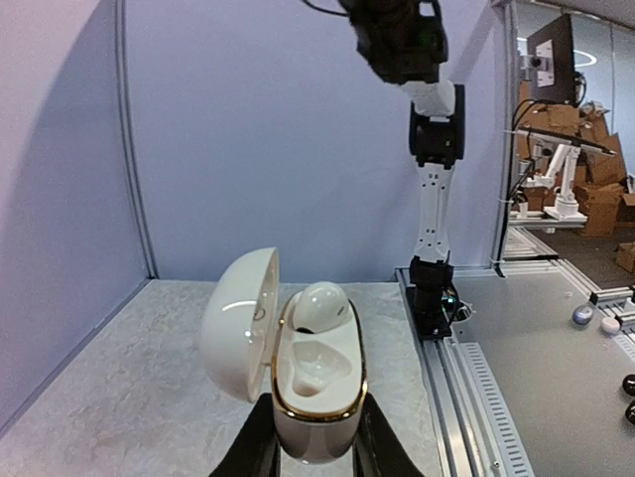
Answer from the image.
Along the camera's viewing axis, point (206, 138) is 826 millimeters out.
The depth of point (471, 87) is 720 millimeters.
Looking through the camera, point (591, 215) is about 2869 millimeters away.
Between point (343, 38) and point (137, 267), the more distant from the lens is point (137, 267).
As the crow flies, point (206, 138) to point (591, 215) is 3914 millimeters.
